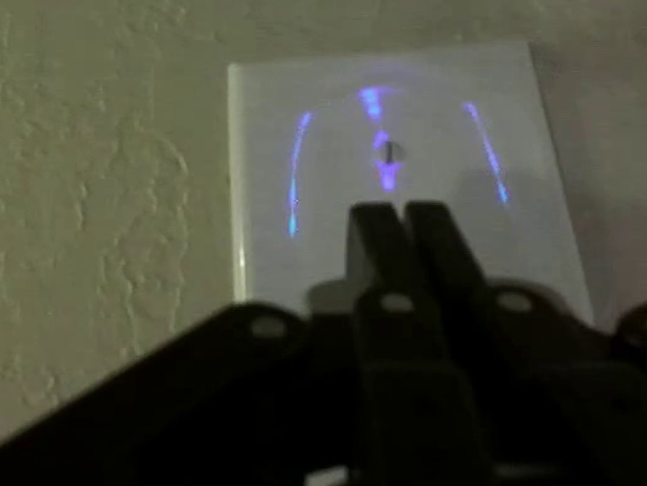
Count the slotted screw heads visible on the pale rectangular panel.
One
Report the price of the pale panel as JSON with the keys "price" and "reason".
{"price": null, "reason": "The photo doesn't show what the panel cost, so I can't tell."}
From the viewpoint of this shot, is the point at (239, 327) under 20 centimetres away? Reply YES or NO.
YES.
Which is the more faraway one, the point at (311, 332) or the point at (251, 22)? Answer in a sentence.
Of the point at (311, 332) and the point at (251, 22), the more distant from the viewpoint is the point at (251, 22).
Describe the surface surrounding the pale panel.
A rough, painted wall
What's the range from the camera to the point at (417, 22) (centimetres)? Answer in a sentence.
The point at (417, 22) lies at roughly 25.1 centimetres from the camera.
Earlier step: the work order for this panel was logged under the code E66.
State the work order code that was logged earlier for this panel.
E66
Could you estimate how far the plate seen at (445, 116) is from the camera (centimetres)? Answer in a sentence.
In this image, the depth of the plate seen at (445, 116) is roughly 23.8 centimetres.
